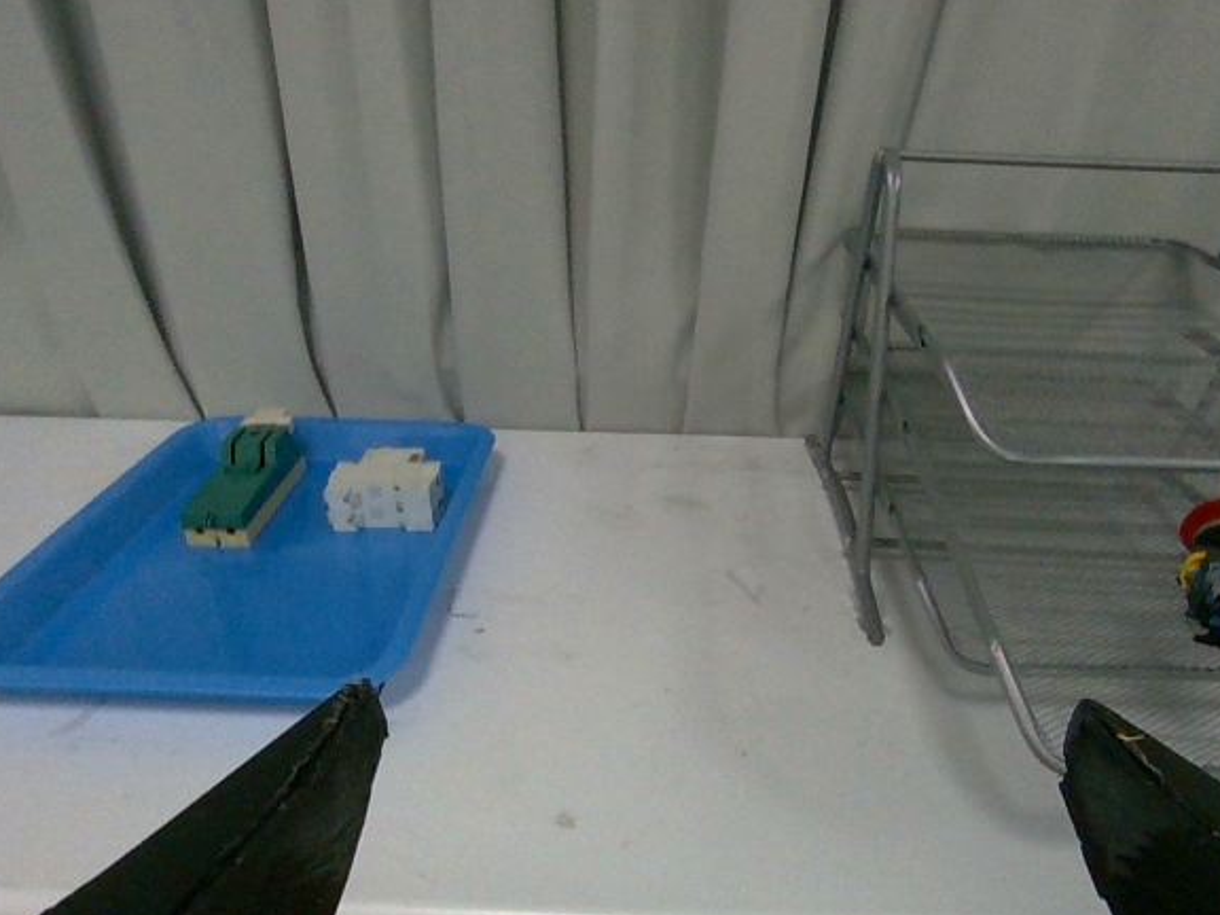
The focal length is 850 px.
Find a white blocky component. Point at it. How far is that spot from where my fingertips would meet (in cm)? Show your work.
Where the fingertips would meet: pixel (706, 692), depth: about 10.2 cm
White blocky component: pixel (384, 492), depth: about 58.8 cm
Ahead = object depth - fingertip depth = 58.8 - 10.2 = 48.6 cm
Right of the fingertips: about -18.2 cm
Down from the fingertips: about -3.7 cm
Total distance = sqrt(ahead^2 + right^2 + down^2) = sqrt(48.6^2 + (-18.2)^2 + (-3.7)^2) = 52.0 cm
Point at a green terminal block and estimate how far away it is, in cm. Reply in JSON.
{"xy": [244, 481], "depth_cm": 60.9}
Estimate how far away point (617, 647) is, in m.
0.508
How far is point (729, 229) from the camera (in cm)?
63.4
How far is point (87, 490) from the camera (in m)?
0.650
